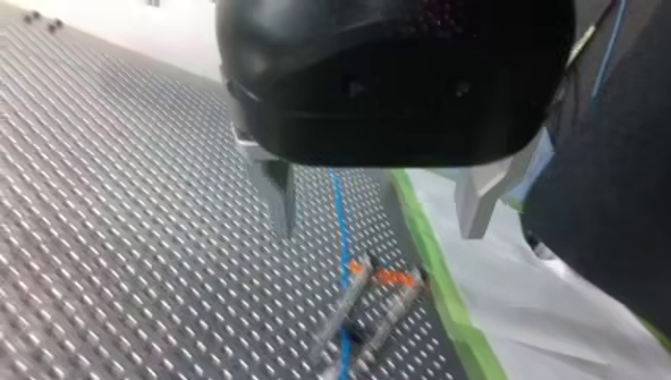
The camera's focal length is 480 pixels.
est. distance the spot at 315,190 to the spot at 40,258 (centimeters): 33.5
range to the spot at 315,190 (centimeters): 62.0
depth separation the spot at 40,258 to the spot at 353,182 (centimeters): 34.9
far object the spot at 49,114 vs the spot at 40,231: spot at 49,114
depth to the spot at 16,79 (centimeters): 52.7
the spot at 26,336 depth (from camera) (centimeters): 29.2
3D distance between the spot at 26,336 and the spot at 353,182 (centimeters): 46.6
